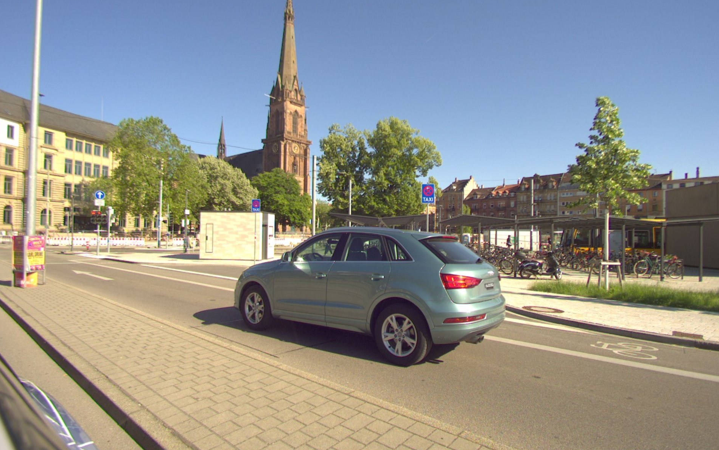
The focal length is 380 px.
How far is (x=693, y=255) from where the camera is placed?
22.1 metres

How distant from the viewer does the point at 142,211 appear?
6534 cm

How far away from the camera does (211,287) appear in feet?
36.4

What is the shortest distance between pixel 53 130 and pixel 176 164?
25021 millimetres

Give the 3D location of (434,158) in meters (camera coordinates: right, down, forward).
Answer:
(12.04, -10.41, 60.60)

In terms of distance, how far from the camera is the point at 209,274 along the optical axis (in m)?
15.4

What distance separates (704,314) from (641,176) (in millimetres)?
5283

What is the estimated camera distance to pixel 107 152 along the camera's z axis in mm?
62935

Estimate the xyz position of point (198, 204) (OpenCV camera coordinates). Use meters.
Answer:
(-28.84, -3.58, 67.32)

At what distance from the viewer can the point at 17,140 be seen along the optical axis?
61396 mm

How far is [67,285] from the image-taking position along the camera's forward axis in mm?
10696

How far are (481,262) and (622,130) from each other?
10.5 m

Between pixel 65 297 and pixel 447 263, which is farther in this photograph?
pixel 65 297

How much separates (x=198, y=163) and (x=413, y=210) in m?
42.4

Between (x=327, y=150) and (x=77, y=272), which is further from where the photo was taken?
(x=327, y=150)

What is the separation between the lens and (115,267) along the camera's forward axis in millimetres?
17938

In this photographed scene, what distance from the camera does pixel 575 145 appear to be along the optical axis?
11.8 metres

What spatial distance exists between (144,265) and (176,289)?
10.8 meters

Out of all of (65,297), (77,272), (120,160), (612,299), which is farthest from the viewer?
(120,160)

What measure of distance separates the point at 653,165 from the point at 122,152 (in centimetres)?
7325

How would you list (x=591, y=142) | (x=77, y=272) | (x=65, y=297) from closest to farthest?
(x=65, y=297) → (x=591, y=142) → (x=77, y=272)

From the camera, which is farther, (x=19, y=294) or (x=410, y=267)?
(x=19, y=294)

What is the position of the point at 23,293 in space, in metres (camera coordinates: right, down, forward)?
(-7.55, 1.50, 8.38)
